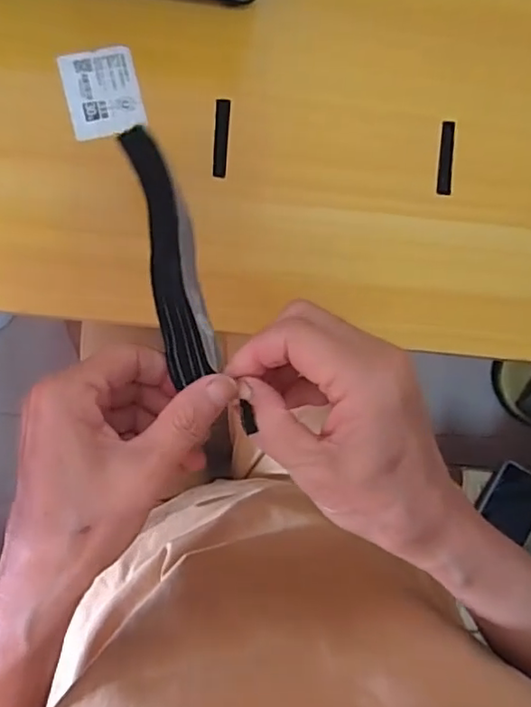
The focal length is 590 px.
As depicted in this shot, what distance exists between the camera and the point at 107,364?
245mm

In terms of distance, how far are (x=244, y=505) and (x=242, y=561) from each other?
0.215 ft

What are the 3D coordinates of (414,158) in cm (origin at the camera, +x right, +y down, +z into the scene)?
(10.6, -13.9, 43.5)

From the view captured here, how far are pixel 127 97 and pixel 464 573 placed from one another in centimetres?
35.7

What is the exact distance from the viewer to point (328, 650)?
0.853 ft

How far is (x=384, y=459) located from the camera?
22.6 centimetres

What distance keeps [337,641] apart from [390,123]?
0.350 meters

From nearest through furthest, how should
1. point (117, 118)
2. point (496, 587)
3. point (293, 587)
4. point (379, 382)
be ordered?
1. point (379, 382)
2. point (496, 587)
3. point (293, 587)
4. point (117, 118)

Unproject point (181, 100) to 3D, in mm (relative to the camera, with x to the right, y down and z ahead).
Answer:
(-58, -173, 412)

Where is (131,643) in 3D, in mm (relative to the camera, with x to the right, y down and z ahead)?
(-65, 141, 277)

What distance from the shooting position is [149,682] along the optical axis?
245mm

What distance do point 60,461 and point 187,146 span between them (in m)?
0.262

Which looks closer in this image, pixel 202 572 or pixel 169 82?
pixel 202 572

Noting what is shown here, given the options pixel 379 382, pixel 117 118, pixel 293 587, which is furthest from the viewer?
pixel 117 118

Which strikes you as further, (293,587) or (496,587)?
(293,587)

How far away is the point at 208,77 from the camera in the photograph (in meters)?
0.417

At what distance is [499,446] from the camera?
958 millimetres

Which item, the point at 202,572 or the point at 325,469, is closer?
the point at 325,469

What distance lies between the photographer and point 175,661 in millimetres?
255

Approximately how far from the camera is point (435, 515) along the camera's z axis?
0.239 meters

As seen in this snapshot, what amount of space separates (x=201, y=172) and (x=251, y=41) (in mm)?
110

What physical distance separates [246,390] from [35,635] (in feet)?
0.413

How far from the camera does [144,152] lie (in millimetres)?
342
